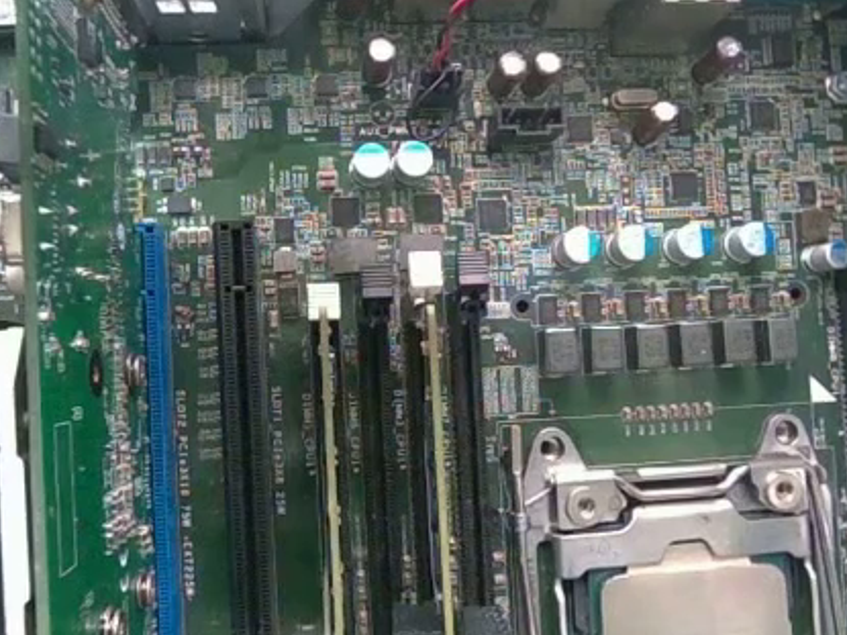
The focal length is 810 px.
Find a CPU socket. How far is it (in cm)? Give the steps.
Pixel: (696, 629)
Edges: (522, 603), (844, 586)
Size in pixels = √((844 − 522)² + (603 − 586)²) = 322 px
Real size ≈ 7.6 cm
Distance from the camera = focal length × real size ÷ size in pixels = 810 × 7.6 ÷ 322 = 19.1 cm
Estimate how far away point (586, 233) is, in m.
0.18
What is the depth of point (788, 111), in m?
0.19
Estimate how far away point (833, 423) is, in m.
0.19
